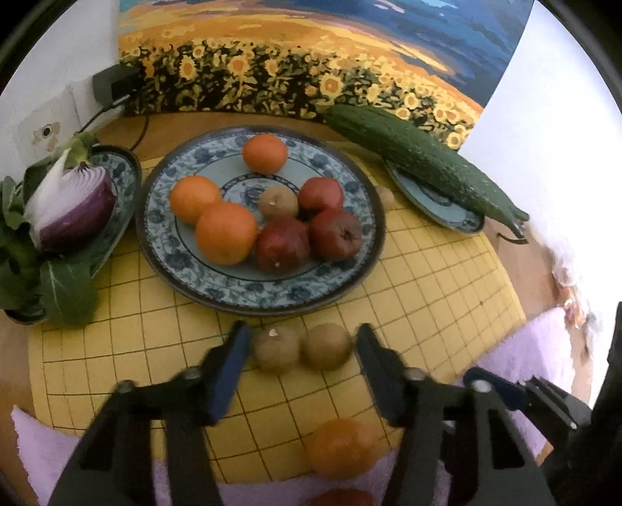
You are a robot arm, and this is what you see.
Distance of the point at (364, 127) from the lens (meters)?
0.186 m
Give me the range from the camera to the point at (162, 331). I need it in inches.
4.6 in
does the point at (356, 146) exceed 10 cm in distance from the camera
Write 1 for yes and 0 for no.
1
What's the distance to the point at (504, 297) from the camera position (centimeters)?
18.8 cm
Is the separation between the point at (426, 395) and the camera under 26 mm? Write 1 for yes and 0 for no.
0
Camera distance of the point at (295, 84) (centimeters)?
22.1 cm
